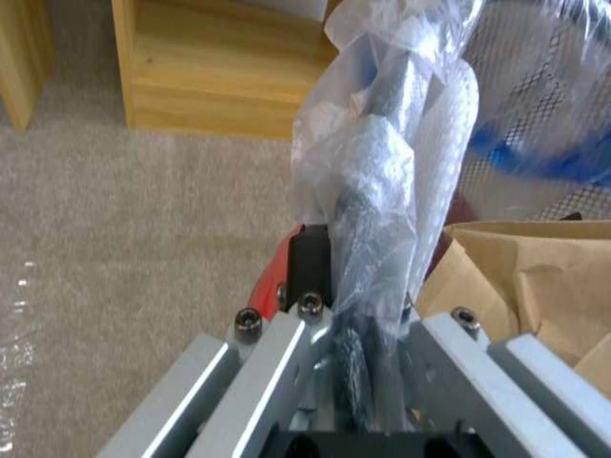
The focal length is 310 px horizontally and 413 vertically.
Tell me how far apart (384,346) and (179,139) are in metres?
0.685

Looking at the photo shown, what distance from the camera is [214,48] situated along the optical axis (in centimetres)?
73.8

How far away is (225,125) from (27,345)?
1.522 feet

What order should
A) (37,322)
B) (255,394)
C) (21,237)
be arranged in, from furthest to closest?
(21,237)
(37,322)
(255,394)

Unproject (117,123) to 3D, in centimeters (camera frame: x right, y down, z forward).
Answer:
(-40.3, -16.8, 66.5)

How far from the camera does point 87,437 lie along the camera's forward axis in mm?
389

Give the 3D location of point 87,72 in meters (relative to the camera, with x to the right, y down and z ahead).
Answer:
(-0.505, -0.272, 0.717)

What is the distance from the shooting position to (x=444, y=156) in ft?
0.407

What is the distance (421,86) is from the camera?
0.123 m

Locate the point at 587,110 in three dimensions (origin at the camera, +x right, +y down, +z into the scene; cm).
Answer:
(15.4, -4.8, 16.8)

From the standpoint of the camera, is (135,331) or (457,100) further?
(135,331)

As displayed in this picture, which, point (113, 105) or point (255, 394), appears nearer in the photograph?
point (255, 394)

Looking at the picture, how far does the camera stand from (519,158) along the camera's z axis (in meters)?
0.198

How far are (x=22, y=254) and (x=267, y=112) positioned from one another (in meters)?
0.487

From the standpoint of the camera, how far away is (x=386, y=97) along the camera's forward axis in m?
0.122

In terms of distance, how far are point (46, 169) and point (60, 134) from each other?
76 millimetres

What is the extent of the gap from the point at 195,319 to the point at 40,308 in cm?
21.5

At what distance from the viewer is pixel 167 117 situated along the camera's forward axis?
2.215ft

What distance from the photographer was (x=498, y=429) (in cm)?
6.4

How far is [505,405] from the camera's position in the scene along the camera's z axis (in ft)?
0.214

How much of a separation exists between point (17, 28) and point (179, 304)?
0.491 meters

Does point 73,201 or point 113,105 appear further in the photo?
point 113,105

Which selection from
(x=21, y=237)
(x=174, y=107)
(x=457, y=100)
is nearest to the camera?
(x=457, y=100)
